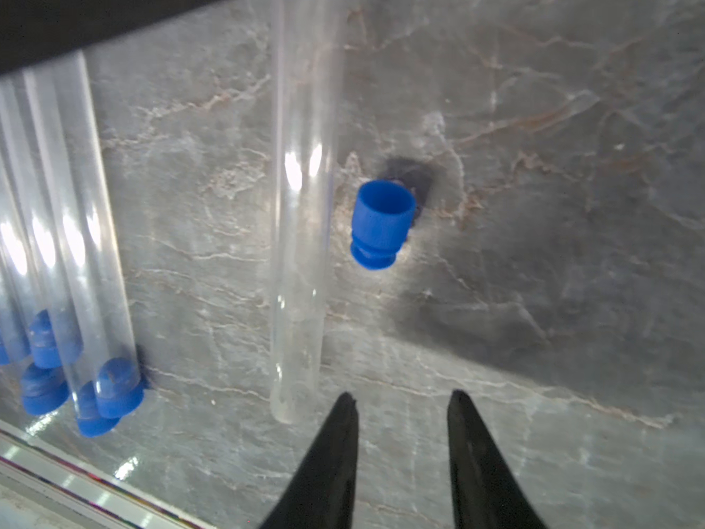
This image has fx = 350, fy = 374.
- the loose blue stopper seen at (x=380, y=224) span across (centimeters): 1.5
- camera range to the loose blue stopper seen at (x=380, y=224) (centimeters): 8.5
